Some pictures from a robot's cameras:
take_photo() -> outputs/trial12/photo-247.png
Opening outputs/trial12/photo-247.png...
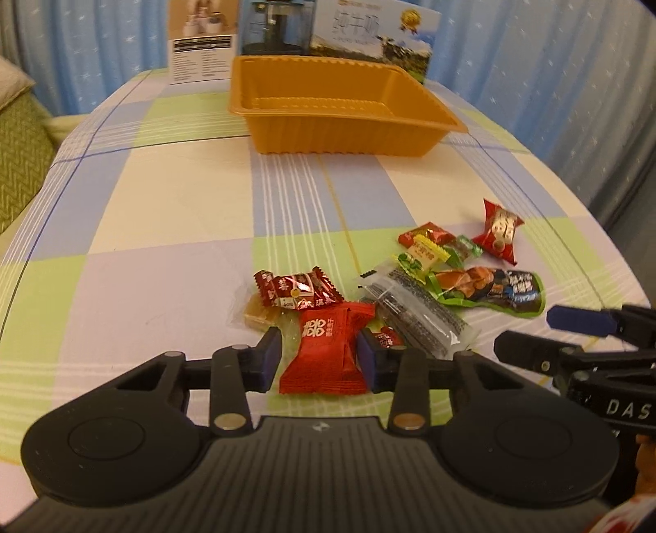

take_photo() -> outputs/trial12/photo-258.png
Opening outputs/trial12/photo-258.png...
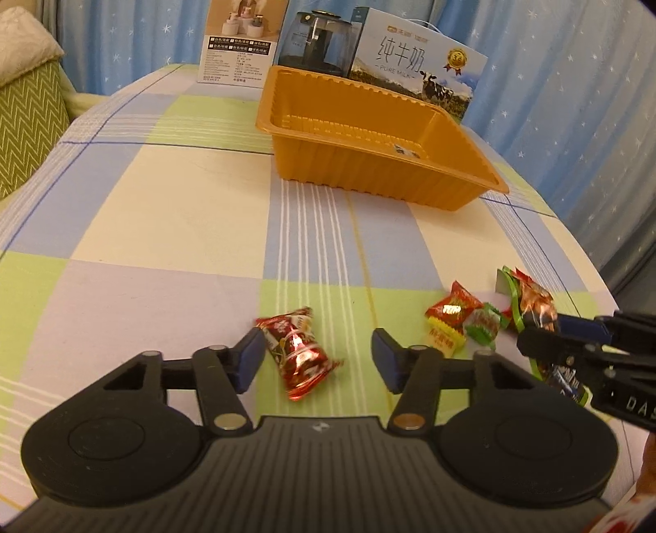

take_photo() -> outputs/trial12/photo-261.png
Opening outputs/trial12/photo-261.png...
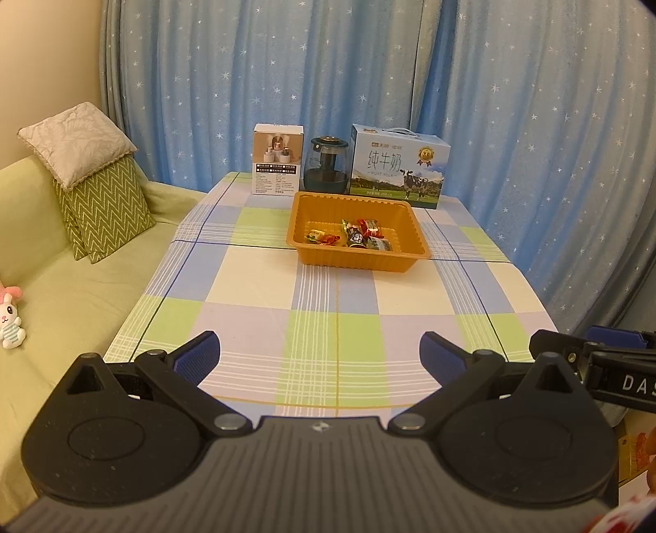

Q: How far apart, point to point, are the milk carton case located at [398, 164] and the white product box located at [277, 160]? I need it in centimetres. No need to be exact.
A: 33 cm
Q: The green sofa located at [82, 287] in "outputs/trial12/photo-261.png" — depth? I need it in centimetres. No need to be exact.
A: The camera is 89 cm from the green sofa located at [82, 287] in "outputs/trial12/photo-261.png".
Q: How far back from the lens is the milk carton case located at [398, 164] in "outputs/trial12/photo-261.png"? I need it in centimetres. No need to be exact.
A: Depth: 81 cm.
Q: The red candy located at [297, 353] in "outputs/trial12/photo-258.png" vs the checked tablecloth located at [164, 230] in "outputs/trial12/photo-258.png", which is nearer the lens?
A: That would be the red candy.
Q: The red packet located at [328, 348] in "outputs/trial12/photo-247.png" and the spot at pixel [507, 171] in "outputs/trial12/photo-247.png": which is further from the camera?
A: The more distant is the spot at pixel [507, 171] in "outputs/trial12/photo-247.png".
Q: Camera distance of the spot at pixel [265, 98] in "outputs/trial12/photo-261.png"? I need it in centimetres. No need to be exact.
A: 105 cm, roughly.
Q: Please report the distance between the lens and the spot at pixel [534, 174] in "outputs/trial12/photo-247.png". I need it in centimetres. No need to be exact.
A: I'd say 41 cm.
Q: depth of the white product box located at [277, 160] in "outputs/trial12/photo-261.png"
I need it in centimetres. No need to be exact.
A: About 80 cm from the camera.
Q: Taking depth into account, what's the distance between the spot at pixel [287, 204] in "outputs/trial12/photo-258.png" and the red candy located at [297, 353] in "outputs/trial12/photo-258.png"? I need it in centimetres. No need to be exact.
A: About 15 cm.
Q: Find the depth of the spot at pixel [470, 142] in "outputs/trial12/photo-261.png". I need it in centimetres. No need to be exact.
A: About 92 cm from the camera.
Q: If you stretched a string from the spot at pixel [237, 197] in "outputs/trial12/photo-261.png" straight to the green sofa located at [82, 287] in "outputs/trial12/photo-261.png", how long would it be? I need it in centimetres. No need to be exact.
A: Roughly 72 cm.
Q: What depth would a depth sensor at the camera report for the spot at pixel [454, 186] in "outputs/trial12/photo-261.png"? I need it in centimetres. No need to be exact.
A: I'd say 102 cm.
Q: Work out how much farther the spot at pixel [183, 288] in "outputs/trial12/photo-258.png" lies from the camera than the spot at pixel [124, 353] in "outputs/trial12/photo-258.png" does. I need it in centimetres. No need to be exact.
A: About 4 cm further away.
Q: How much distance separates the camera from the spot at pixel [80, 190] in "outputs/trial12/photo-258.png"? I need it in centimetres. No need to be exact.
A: Roughly 21 cm.
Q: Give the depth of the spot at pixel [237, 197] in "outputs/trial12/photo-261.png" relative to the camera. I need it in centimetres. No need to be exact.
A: I'd estimate 82 cm.
